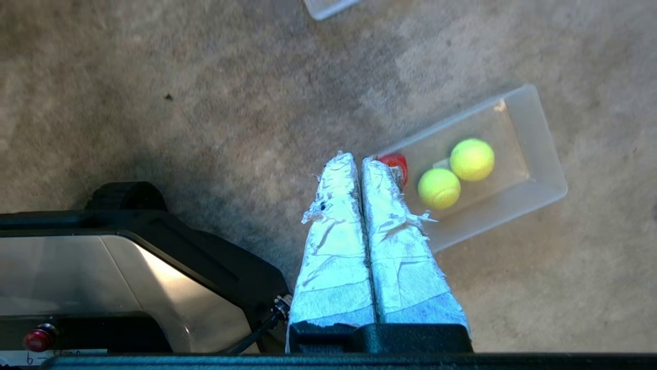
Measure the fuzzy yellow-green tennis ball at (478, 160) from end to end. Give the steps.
Real size ≈ 6.4 cm
Endpoints: (449, 160), (494, 160)
Size in the image = 494 − 449 = 45 px
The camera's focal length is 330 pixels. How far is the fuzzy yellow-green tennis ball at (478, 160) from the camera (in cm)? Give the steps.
Distance = focal length × real size / size in the image = 330 × 6.4 / 45 = 46.9 cm
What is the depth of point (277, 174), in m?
0.57
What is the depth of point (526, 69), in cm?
51.6
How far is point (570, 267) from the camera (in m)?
0.61
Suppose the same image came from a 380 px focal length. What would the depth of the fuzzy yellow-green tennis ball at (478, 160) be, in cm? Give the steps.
Distance = focal length × real size / size in the image = 380 × 6.4 / 45 = 54.0 cm
